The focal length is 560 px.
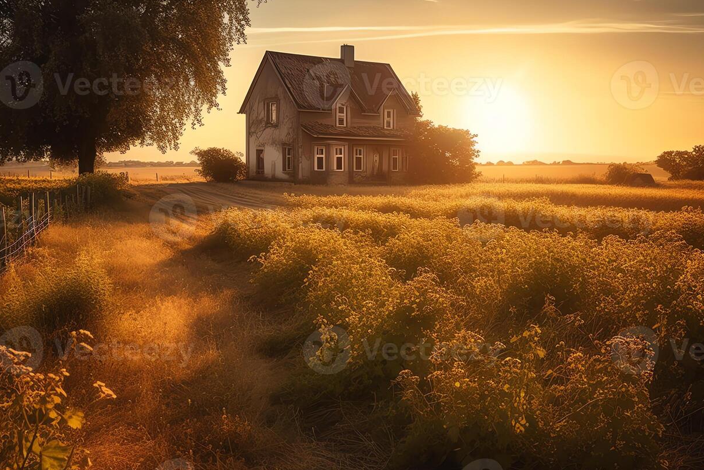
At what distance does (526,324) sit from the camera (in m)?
7.78

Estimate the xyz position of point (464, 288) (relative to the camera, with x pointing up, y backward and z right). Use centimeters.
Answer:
(-88, -919, 185)

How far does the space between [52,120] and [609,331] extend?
28.6 meters

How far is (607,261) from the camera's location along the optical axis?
9.12 meters

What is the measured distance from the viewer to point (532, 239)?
35.2 feet

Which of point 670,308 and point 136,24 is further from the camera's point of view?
point 136,24

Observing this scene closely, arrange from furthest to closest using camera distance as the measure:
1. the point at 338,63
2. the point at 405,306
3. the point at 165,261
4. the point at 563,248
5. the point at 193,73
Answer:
the point at 338,63
the point at 193,73
the point at 165,261
the point at 563,248
the point at 405,306

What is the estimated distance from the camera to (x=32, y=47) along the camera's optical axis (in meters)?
27.0

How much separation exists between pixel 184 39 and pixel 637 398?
29.5 metres

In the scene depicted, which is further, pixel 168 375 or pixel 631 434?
pixel 168 375

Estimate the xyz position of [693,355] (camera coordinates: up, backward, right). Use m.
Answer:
(-1.32, -6.05, 3.75)

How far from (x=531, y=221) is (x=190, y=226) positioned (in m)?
12.3

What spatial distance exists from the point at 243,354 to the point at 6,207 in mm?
16806

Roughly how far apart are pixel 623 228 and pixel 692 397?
35.4 ft

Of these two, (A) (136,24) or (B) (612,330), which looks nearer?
(B) (612,330)

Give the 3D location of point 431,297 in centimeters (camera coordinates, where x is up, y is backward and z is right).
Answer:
(-73, -663, 95)

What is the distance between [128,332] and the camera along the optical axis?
8229 mm

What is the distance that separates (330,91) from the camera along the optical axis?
41292 mm

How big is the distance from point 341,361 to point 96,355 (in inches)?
124

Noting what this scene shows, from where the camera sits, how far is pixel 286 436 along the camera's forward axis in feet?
18.8

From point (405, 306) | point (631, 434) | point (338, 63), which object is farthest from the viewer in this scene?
point (338, 63)

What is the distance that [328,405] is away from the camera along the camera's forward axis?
21.2 ft

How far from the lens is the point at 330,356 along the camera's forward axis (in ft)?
22.1
